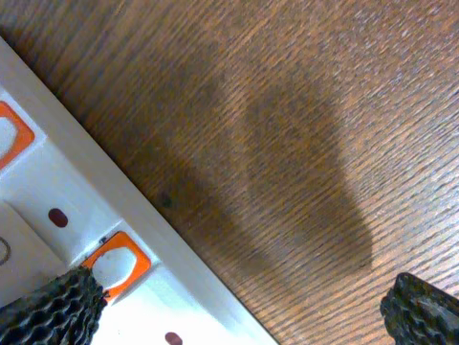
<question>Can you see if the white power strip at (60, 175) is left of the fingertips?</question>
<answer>yep</answer>
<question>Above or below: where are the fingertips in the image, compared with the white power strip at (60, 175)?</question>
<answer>The fingertips appear below the white power strip at (60, 175) in the image.</answer>
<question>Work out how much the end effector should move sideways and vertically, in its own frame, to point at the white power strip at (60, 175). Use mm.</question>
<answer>Move 57 mm left and 30 mm up.</answer>
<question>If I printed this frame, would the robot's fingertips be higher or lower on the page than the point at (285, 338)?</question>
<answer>The robot's fingertips are higher in the frame.</answer>
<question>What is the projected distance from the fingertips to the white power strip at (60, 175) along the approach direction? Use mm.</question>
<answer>The white power strip at (60, 175): 14 mm.</answer>
